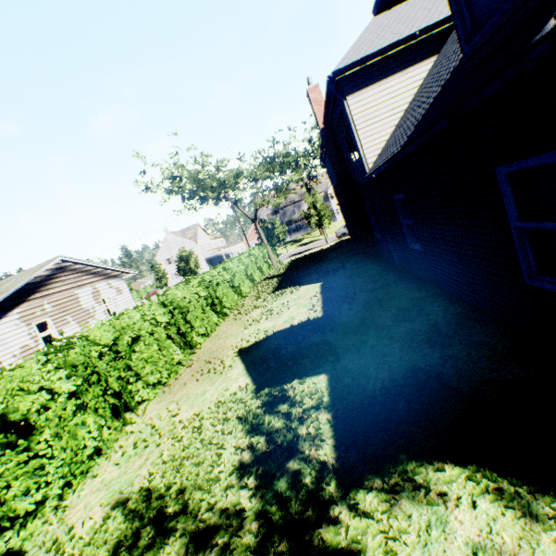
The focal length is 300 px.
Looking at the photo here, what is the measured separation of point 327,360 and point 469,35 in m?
5.69

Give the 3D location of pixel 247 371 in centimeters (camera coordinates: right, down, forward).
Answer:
(-76, 236, 745)

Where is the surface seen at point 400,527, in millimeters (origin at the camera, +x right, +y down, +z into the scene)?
(1063, 2174, 2571)

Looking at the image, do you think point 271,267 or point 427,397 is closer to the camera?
point 427,397

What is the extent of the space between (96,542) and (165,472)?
110 cm

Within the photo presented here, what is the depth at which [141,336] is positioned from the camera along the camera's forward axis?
8.55 metres

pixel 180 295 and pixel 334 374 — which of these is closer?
pixel 334 374

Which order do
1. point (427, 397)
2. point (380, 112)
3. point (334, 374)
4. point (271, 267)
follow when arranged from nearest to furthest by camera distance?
point (427, 397) → point (334, 374) → point (380, 112) → point (271, 267)

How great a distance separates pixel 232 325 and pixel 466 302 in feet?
29.0

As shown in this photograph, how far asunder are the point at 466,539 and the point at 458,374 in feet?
7.90

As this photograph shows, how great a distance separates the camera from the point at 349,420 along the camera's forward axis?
4317 mm

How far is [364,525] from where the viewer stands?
108 inches

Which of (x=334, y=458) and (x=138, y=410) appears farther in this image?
(x=138, y=410)

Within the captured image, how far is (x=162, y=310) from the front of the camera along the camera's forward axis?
1036cm

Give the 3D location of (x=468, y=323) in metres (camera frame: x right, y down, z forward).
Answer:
(3.58, 0.85, 5.56)

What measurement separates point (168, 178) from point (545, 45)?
29.4 meters

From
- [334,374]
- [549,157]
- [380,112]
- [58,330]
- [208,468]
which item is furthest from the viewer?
[58,330]

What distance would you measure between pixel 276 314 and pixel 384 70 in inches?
360

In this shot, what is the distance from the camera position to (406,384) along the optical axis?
4.53 meters

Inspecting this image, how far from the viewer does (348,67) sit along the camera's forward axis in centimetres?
941

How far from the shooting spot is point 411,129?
6146 mm

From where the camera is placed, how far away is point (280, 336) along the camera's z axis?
9012mm

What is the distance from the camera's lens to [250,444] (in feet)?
15.4
